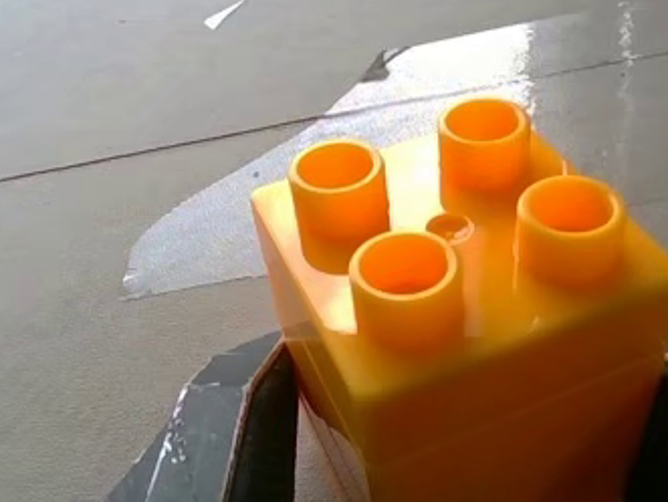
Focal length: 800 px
Work out whether the yellow-orange cube at <467, 353> or the surface at <7, 458> is the more distant one.
the surface at <7, 458>
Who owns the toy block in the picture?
Can't tell from the photo.
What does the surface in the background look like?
It's a flat grey surface with a thin dark line across it and a shiny, see-through patch.
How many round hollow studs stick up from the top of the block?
There are four studs.
How far off is the yellow-orange cube at <467, 353> from the surface at <7, 458>? Roughly is fine.
9 cm
The surface at <251, 438> and the surface at <539, 494>: distance? Roughly is fine.
3 cm
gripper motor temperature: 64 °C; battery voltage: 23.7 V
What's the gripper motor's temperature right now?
The gripper motor is at 64 °C.
